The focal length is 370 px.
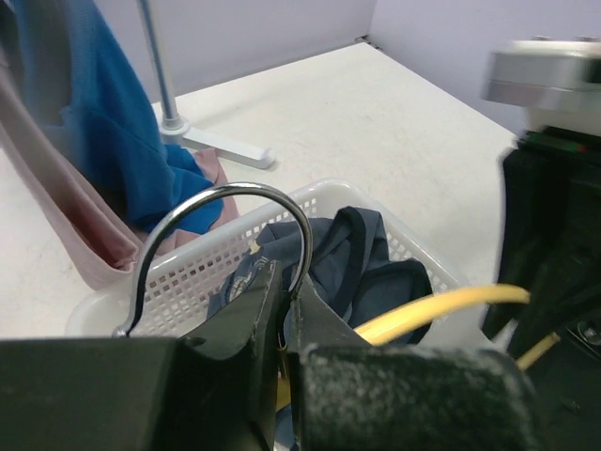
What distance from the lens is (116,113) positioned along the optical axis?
310 mm

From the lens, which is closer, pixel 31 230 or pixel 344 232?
pixel 344 232

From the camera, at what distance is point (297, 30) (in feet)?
2.787

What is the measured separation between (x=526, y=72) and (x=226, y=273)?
34.2 cm

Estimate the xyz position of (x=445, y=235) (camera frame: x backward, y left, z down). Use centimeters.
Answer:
(-56.3, -22.5, 0.8)

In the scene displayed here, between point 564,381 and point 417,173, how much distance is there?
36.8cm

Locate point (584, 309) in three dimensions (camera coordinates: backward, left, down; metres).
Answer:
(-0.210, -0.164, 0.046)

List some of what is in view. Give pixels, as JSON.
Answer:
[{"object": "yellow hanger", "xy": [441, 305]}]

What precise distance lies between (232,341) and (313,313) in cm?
2.5

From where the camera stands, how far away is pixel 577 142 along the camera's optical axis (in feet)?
0.604

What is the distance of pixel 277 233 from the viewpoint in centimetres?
40.2

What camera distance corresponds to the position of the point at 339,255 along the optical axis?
1.308 ft

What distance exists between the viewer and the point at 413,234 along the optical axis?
0.416m

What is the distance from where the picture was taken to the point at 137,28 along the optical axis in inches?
24.98

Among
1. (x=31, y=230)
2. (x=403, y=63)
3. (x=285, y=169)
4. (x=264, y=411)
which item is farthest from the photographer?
(x=403, y=63)

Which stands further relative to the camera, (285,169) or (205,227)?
(285,169)

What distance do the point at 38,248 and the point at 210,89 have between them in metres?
0.442

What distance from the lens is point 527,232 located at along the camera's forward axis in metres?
0.213
